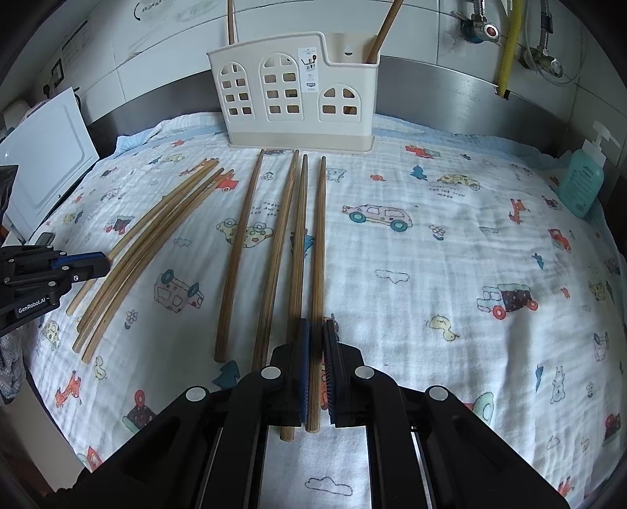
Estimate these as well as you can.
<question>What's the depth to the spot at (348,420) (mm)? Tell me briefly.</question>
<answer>Along the camera's viewing axis, the spot at (348,420) is 65 mm out.</answer>
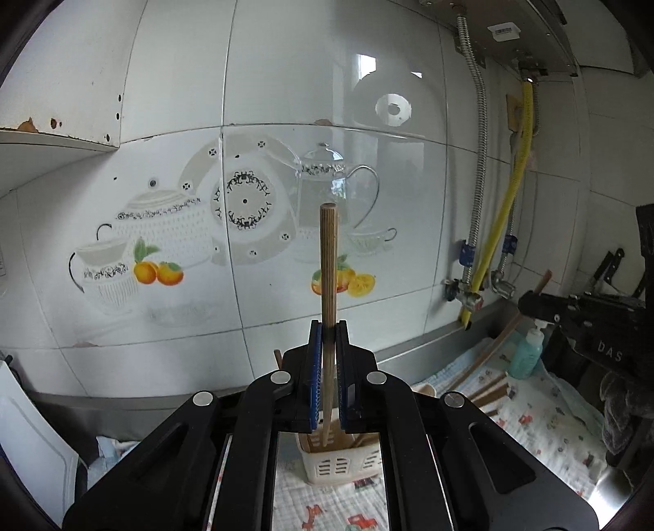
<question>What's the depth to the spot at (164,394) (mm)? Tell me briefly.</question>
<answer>Along the camera's viewing axis, the spot at (164,394) is 292 mm out.</answer>
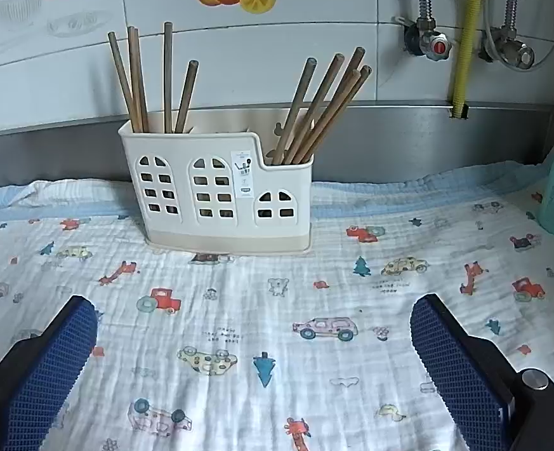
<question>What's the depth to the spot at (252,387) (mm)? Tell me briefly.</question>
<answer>Along the camera's viewing axis, the spot at (252,387) is 287 mm out.</answer>
